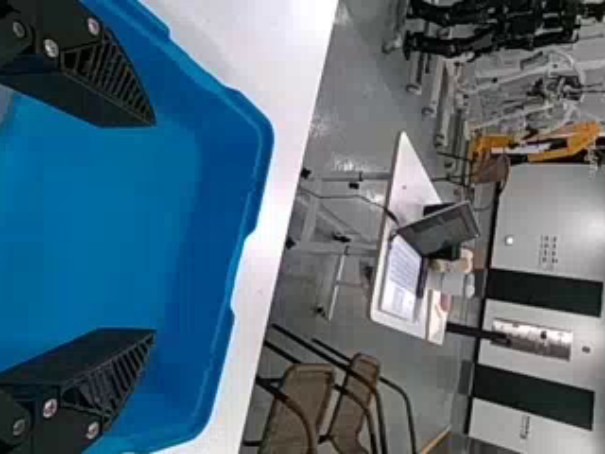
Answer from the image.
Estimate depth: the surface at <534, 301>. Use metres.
It's roughly 8.440 metres from the lens.
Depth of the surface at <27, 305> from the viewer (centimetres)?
That's 30.8 centimetres.
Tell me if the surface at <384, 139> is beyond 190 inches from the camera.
No.
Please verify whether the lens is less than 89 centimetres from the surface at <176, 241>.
Yes.
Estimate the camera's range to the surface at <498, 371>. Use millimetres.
Estimated at 8628 millimetres.
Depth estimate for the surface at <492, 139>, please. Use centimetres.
Depth: 613.7 centimetres.
